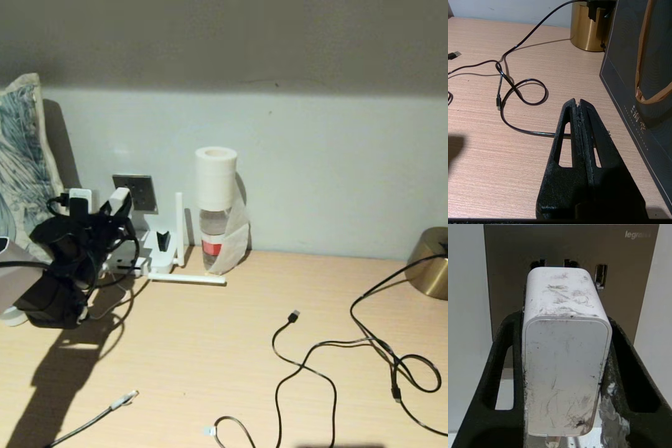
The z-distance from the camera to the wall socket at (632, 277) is 16.1 centimetres.
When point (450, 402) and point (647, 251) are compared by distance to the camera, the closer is point (647, 251).
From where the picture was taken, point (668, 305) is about 18.0 centimetres away.
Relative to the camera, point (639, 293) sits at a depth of 16.6 centimetres.
